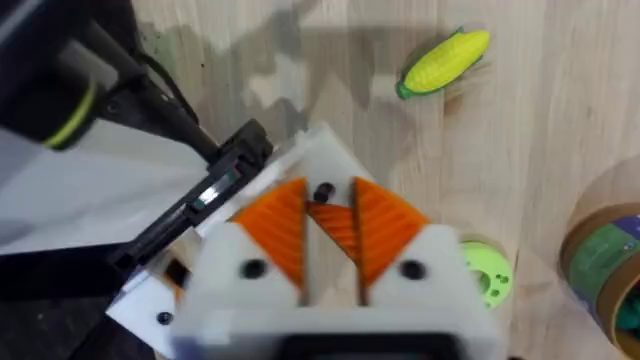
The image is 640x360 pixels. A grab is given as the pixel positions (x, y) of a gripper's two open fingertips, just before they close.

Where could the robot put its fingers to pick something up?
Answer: [[424, 38], [452, 88]]

